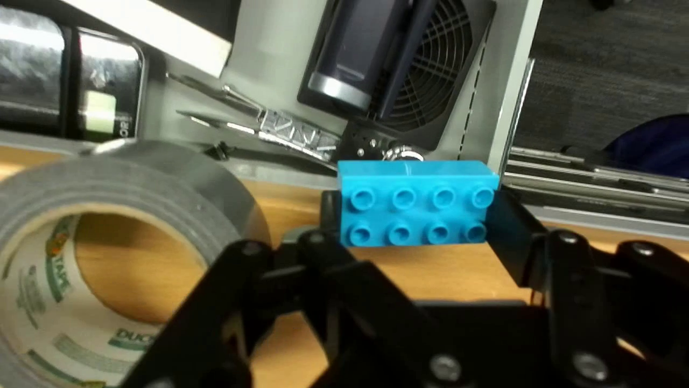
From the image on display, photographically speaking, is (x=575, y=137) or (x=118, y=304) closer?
(x=118, y=304)

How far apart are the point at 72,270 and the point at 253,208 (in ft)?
0.30

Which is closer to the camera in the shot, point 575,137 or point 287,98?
point 287,98

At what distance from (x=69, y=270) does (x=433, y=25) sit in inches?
12.33

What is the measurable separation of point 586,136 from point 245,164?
1.23m

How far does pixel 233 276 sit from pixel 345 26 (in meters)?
0.24

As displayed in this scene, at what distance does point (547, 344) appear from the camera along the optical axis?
3.03 inches

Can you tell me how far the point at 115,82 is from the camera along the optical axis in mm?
283

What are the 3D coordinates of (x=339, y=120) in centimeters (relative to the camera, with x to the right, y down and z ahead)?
(-0.5, -6.8, 35.7)

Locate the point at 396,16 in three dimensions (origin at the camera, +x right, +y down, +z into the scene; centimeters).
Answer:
(3.7, -13.2, 29.2)

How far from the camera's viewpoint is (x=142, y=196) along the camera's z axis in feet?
0.47

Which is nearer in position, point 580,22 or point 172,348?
point 172,348

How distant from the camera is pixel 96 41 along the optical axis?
278 millimetres

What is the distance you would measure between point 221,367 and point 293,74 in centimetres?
30.1

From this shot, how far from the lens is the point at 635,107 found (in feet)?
3.99

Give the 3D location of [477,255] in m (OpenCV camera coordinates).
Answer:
(0.073, 0.033, 0.220)

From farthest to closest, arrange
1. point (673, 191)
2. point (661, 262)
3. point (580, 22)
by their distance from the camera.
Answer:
point (580, 22), point (673, 191), point (661, 262)

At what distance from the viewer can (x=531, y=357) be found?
0.261 feet

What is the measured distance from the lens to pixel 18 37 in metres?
0.27

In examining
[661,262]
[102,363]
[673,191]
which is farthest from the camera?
[673,191]

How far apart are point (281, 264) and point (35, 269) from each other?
0.12 meters

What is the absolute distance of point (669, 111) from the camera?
1226mm

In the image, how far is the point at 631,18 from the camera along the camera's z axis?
1.14 m
